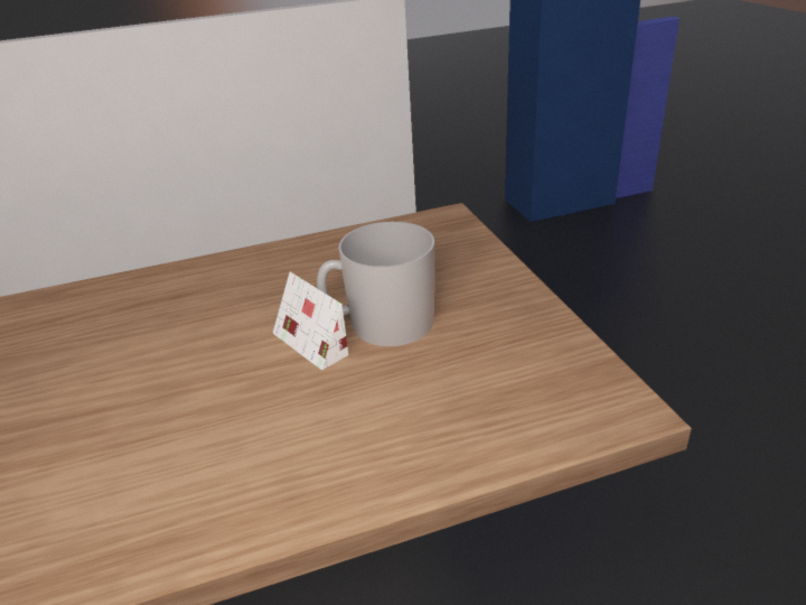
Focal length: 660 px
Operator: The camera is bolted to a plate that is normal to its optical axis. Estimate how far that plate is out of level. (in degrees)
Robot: 57 degrees
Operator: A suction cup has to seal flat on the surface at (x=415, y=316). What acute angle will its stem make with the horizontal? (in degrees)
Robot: 3 degrees
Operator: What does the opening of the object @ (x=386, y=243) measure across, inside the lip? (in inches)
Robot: 3.7 in
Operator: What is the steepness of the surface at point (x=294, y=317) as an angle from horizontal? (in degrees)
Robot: 62 degrees
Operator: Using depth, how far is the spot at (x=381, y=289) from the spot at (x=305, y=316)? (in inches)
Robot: 3.7 in
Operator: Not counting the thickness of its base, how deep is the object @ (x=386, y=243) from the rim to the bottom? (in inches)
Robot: 3.5 in
